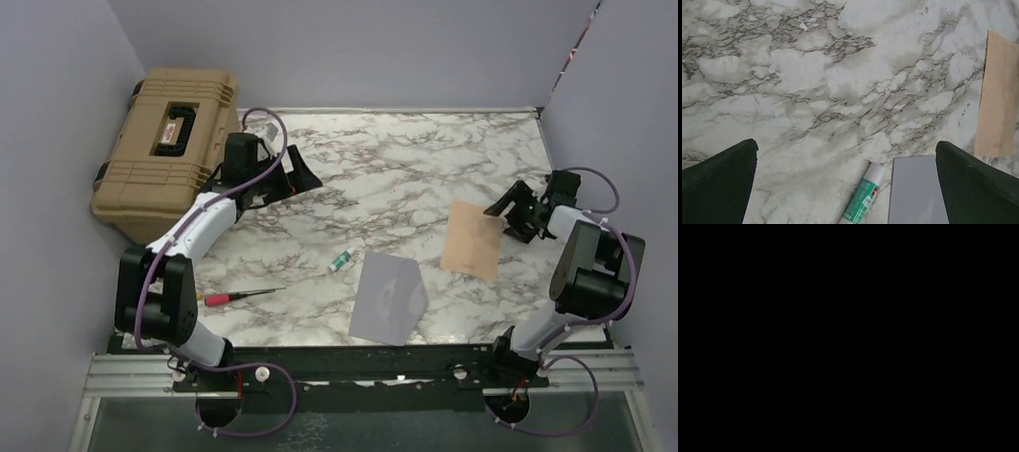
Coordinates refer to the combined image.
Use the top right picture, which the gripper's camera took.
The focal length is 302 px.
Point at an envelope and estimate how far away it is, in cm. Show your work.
Position in the image: (1001, 98)
Edge pixels: (993, 156), (1007, 39)
Size in the image = sqrt((1007 - 993)^2 + (156 - 39)^2) = 118 px
Physical size: about 21.2 cm
Distance = focal length * physical size / size in the image = 302 * 21.2 / 118 = 54.3 cm
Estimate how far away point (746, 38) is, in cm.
25.6
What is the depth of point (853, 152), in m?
0.337
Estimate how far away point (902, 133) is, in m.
0.383
